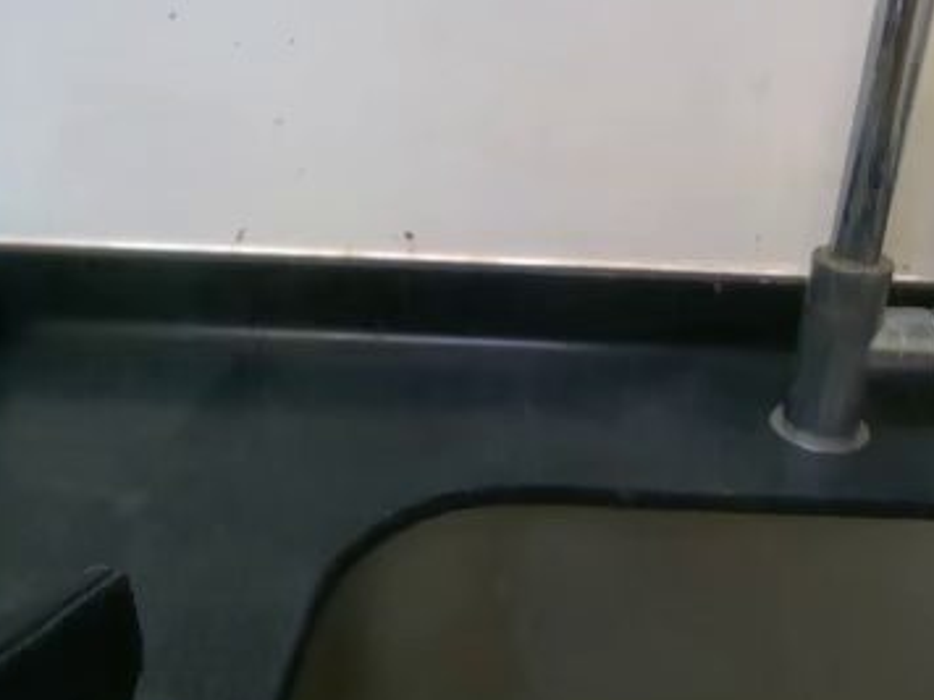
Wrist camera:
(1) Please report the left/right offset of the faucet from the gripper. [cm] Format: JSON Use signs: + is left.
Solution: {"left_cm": -13.2}
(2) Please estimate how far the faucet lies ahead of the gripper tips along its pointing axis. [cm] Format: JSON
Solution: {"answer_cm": 27.5}
